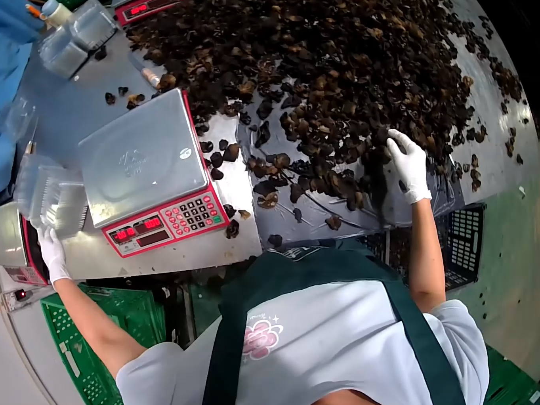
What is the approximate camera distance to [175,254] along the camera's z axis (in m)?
0.54

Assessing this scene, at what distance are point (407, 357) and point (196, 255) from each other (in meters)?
0.48

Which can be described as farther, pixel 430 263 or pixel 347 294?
pixel 430 263

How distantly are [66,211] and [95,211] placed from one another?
0.366ft

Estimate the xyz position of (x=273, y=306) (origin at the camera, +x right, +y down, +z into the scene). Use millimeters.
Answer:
(6, 115, 253)

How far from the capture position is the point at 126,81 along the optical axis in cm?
53.0

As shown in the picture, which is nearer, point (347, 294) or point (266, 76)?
point (347, 294)

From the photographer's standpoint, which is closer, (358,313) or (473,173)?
(358,313)

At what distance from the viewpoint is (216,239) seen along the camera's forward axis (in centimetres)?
54.1

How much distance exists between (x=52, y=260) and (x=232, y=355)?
47.3 cm

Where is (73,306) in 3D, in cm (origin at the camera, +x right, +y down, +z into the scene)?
(-36.5, 20.0, 31.7)

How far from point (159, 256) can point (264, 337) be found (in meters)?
0.41

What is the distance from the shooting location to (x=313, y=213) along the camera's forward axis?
0.54 m

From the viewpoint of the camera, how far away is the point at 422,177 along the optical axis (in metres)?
0.39

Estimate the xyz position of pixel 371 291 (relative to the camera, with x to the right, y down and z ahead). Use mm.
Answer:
(121, 103, 255)

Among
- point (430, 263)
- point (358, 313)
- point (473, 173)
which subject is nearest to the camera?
point (358, 313)

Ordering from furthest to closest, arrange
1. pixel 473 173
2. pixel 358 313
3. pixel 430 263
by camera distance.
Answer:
pixel 473 173
pixel 430 263
pixel 358 313

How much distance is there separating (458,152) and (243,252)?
64.9 centimetres

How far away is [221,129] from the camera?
543 mm

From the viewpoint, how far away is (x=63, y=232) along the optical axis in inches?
17.74

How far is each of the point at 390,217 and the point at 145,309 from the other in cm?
74.9

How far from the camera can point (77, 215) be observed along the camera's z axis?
0.50 meters

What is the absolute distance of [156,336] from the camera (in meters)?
0.65
